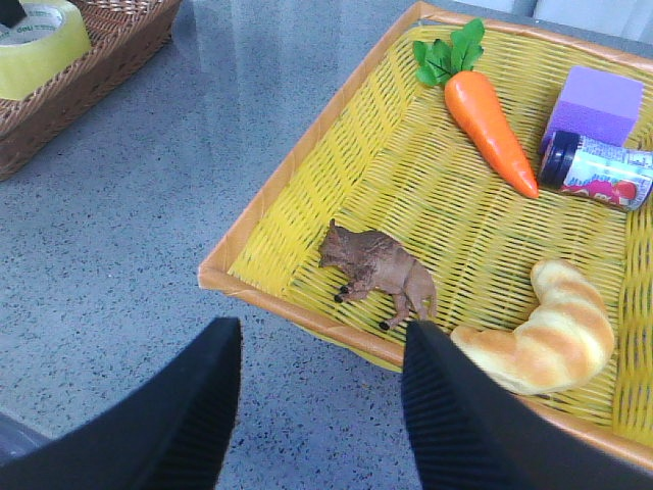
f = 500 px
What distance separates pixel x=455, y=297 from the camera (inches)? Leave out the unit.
14.0
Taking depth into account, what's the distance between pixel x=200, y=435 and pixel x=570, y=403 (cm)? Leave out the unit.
29.7
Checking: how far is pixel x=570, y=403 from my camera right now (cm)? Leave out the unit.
30.3
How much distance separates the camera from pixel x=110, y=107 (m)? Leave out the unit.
0.486
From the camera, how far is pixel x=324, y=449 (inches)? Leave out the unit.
11.6
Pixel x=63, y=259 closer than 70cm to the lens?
Yes
